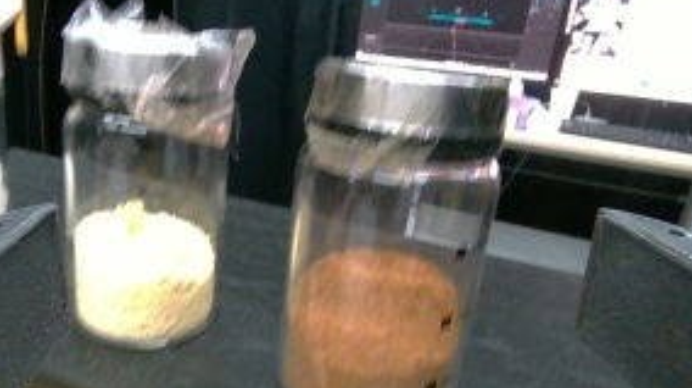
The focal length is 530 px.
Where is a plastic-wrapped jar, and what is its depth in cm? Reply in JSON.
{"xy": [149, 76], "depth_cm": 16.2}
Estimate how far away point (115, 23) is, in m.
0.170
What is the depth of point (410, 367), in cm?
14.4
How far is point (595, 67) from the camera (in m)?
1.516
